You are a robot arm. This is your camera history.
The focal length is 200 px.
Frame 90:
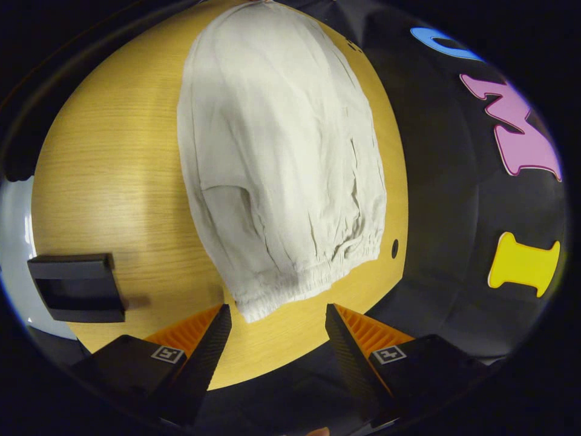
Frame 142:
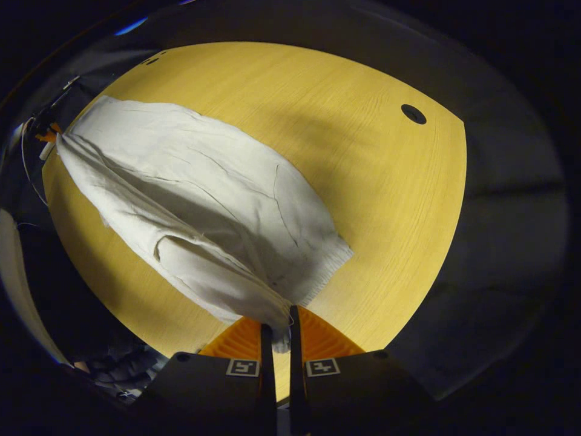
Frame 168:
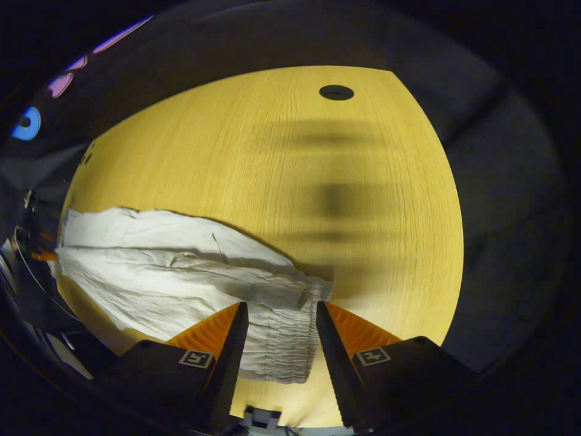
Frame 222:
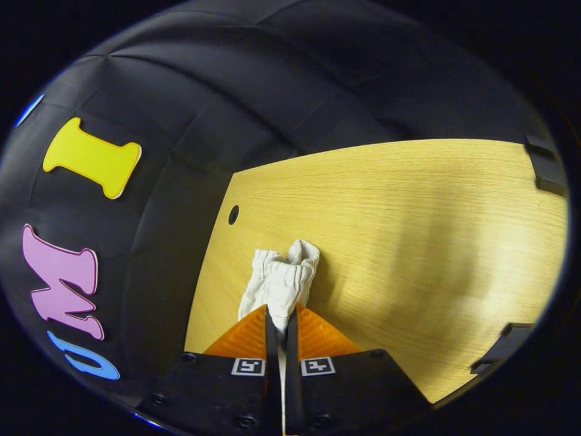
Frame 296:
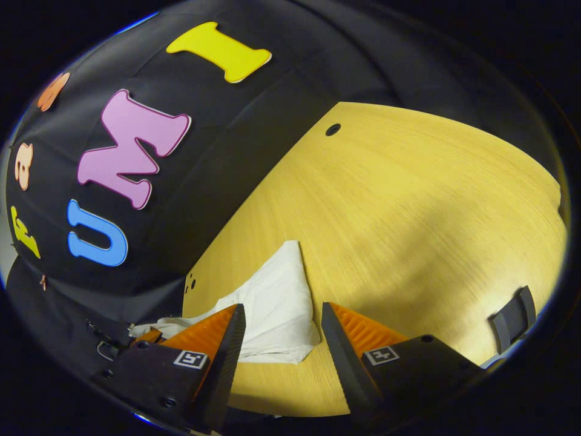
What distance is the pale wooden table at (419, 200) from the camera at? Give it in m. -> approximately 0.22 metres
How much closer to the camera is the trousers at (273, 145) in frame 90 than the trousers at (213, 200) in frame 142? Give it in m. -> 0.03 metres
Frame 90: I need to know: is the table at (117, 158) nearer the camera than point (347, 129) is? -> yes
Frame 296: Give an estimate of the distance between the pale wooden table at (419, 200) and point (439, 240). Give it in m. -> approximately 0.07 metres
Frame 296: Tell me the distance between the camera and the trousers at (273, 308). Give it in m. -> approximately 0.28 metres
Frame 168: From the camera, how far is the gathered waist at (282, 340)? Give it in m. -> approximately 0.17 metres
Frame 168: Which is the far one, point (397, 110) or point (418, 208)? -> point (397, 110)
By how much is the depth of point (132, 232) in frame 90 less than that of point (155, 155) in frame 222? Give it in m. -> 0.35 metres
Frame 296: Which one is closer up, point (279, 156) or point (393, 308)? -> point (393, 308)
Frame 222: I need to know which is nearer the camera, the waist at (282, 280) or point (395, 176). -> the waist at (282, 280)
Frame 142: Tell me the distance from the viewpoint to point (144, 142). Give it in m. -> approximately 0.20 metres
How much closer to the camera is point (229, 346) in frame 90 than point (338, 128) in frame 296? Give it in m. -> 0.32 metres
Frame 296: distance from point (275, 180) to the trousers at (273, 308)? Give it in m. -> approximately 0.43 metres
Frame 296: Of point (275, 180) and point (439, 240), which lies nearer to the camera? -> point (439, 240)
